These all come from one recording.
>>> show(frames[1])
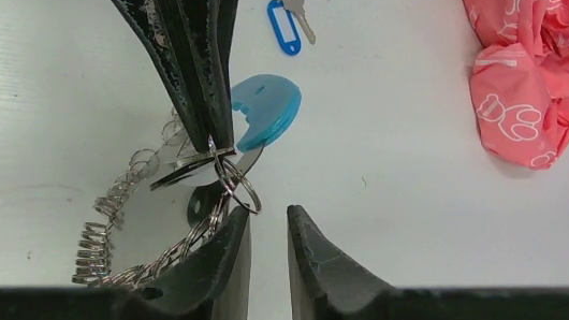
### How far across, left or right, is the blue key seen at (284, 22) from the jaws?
1.1 centimetres right

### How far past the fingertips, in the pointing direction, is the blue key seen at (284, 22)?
Roughly 23.2 centimetres

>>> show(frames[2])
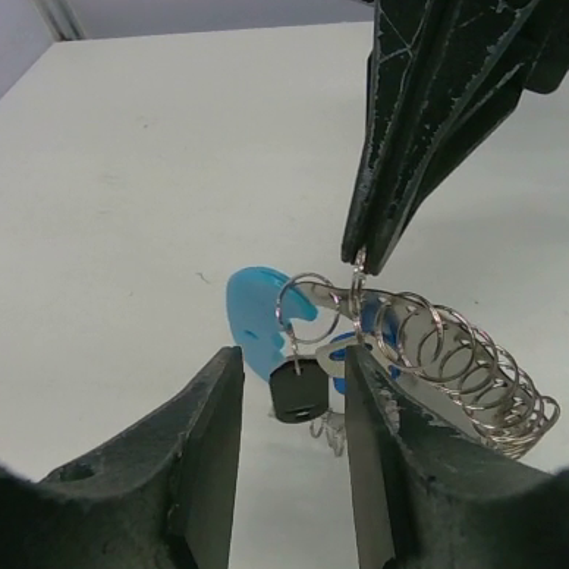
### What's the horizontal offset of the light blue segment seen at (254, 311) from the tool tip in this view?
1.4 centimetres left

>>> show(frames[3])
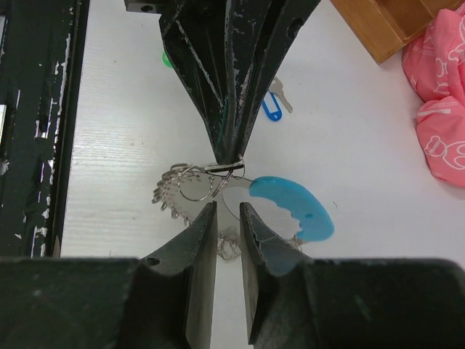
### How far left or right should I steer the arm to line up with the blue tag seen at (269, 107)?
5.0 centimetres right

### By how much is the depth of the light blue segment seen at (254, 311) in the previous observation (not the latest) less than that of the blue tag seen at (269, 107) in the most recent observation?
15.5 centimetres

